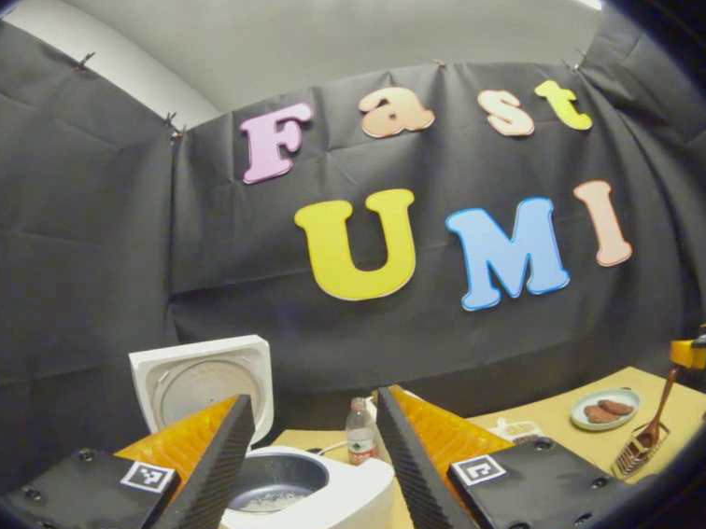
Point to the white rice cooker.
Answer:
(310, 512)

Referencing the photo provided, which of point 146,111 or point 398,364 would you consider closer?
point 398,364

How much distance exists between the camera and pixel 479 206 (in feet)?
2.86

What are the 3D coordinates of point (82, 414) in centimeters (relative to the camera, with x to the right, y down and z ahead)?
(-71.2, 48.0, 45.1)

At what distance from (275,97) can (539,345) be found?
1.49 m

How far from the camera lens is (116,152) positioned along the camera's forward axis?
2.546 ft

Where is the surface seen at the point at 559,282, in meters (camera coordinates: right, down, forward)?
(0.673, 0.063, 0.792)

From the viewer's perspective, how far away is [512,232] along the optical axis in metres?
0.84

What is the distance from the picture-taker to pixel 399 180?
0.92 metres

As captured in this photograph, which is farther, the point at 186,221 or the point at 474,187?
the point at 186,221

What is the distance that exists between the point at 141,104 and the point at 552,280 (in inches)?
71.14

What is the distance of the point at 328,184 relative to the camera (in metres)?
0.96

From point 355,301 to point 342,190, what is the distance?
0.41 m

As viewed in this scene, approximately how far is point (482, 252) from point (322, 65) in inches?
94.94

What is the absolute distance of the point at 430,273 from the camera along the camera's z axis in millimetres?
867

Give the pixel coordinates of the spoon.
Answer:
(660, 405)

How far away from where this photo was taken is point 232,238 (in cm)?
98.0

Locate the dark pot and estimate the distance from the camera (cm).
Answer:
(277,484), 46.1 cm

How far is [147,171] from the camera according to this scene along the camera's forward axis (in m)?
0.95

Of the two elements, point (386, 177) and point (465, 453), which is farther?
point (386, 177)
